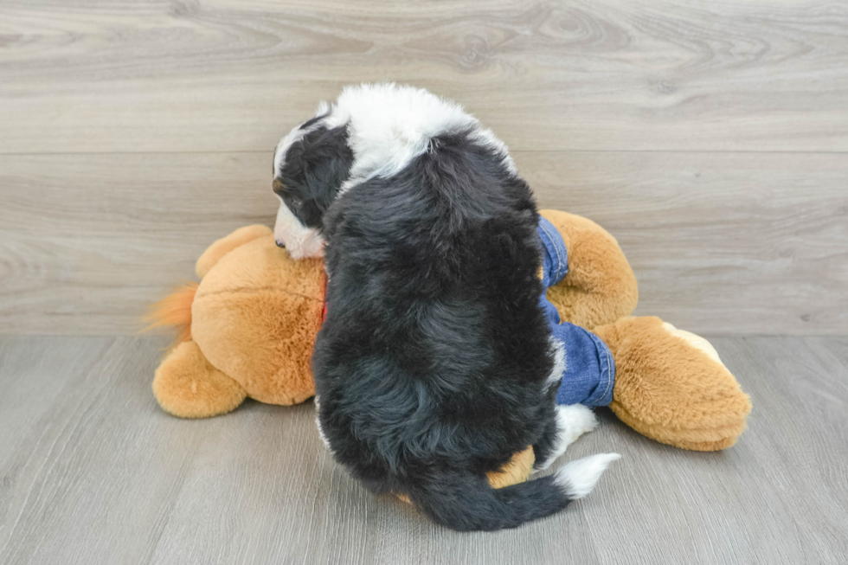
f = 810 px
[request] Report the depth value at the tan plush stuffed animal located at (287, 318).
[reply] 644 mm
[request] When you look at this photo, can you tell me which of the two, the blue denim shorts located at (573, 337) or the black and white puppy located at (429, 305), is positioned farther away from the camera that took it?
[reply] the blue denim shorts
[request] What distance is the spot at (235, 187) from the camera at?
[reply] 732 mm
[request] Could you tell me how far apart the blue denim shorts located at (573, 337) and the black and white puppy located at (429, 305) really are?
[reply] 155 mm
